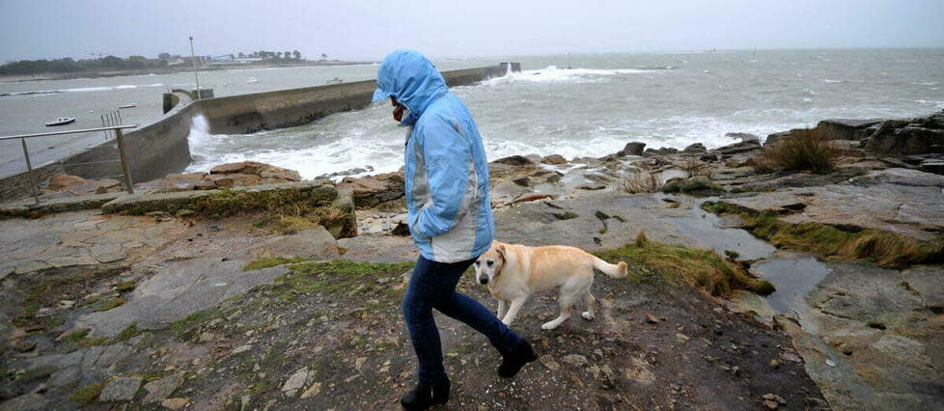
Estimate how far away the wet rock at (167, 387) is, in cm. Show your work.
Opposite edges: (144, 401), (185, 373)
True span ≈ 32.1 cm
Apparent span = √((185 − 144)² + (401 − 373)²) = 50 px
Focal length ≈ 460 px
Depth = focal length × true span / apparent span = 460 × 32.1 / 50 = 295.3 cm
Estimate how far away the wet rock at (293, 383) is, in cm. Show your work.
Opposite edges: (284, 394), (308, 370)
True span ≈ 22.3 cm
Apparent span = √((308 − 284)² + (394 − 370)²) = 34 px
Depth = focal length × true span / apparent span = 460 × 22.3 / 34 = 301.7 cm
